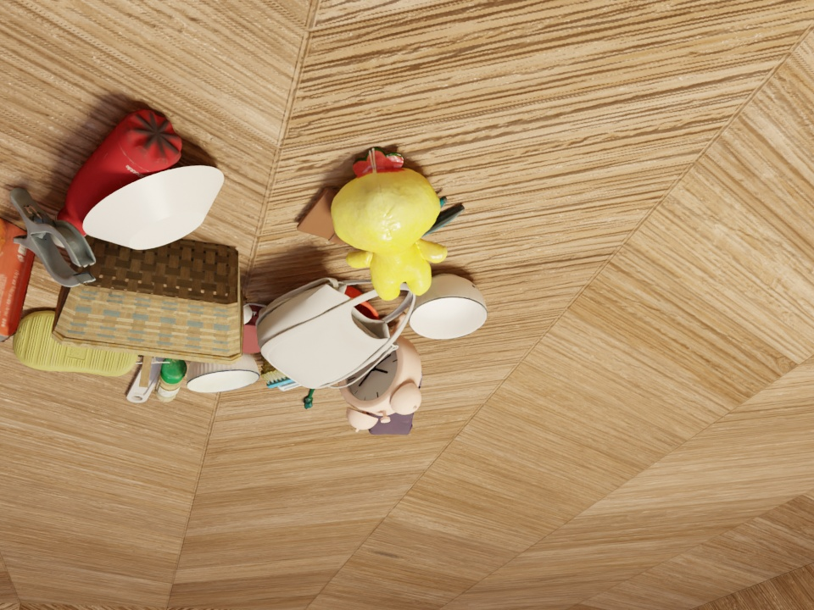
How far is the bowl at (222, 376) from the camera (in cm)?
126.3
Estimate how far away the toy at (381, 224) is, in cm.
96.6
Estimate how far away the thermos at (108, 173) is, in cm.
91.4
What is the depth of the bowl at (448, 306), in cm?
113.9
